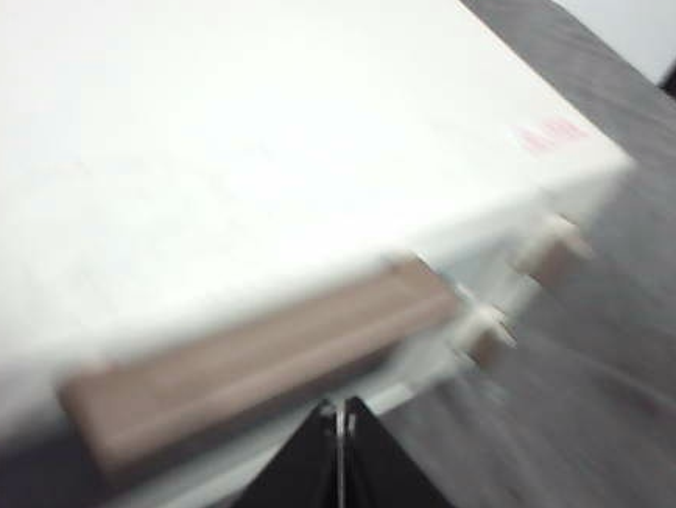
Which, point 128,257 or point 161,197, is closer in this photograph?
point 128,257

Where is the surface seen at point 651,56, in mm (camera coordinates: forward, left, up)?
(1523, -675, 424)

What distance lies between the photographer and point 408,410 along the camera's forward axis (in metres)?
0.46

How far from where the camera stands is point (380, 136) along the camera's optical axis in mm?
284

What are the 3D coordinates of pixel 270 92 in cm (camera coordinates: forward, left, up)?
(27.9, 2.7, 6.4)

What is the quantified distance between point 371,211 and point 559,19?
86.3cm

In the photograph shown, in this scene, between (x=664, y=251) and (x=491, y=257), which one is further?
(x=664, y=251)

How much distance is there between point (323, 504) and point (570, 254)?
27.5 centimetres

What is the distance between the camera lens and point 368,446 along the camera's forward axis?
0.11 meters

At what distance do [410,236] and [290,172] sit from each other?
48 millimetres

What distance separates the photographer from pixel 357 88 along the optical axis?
0.991 feet

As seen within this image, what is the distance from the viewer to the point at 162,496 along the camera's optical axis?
32.2 centimetres

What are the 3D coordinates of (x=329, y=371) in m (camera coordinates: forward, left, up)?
(0.227, 0.003, -0.038)

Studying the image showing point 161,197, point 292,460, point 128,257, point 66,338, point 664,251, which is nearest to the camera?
point 292,460

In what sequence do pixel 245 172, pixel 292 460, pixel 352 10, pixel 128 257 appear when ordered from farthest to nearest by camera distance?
1. pixel 352 10
2. pixel 245 172
3. pixel 128 257
4. pixel 292 460

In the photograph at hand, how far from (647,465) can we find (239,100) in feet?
1.30

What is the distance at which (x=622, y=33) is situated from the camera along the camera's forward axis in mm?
1356

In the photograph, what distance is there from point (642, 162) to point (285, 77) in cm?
62.0

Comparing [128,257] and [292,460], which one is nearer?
[292,460]

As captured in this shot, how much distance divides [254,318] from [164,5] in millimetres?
153

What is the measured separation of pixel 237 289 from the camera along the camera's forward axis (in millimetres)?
207

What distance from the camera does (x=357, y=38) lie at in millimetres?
332

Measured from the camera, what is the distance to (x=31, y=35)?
0.25 metres
